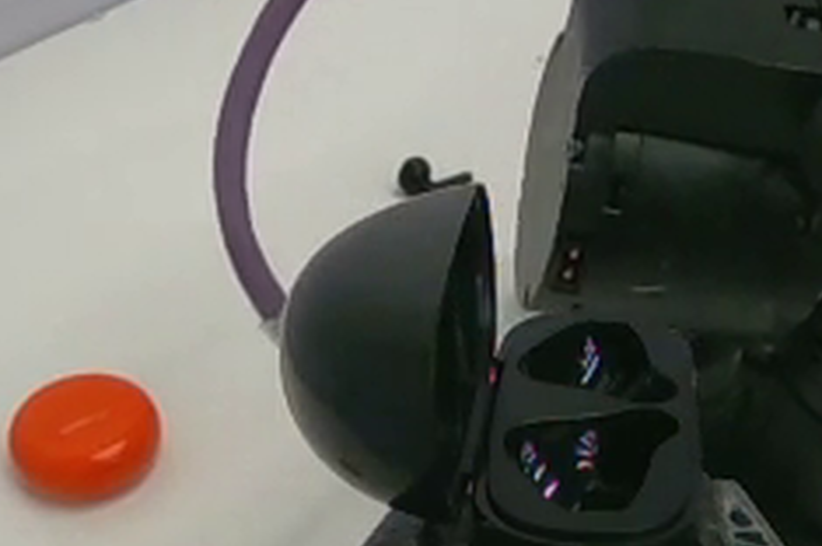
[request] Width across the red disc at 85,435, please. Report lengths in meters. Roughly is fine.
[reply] Something like 0.05 meters.
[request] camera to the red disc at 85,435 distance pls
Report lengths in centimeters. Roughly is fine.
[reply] About 45 centimeters from the camera.
